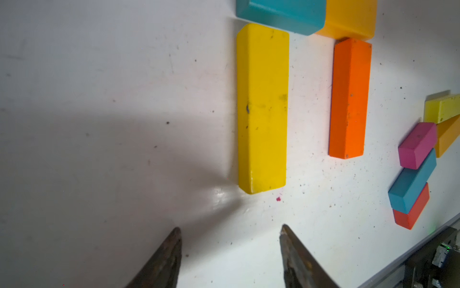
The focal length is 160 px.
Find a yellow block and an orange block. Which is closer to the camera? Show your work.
Yellow block: pixel (262, 43), depth ~ 8.9 cm
Orange block: pixel (352, 51), depth ~ 12.3 cm
Comparison: 8.9 < 12.3
Closer: yellow block
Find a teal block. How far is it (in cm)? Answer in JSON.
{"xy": [299, 16], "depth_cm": 9.8}
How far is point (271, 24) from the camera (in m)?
0.102
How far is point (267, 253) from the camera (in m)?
0.129
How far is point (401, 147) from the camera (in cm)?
19.8
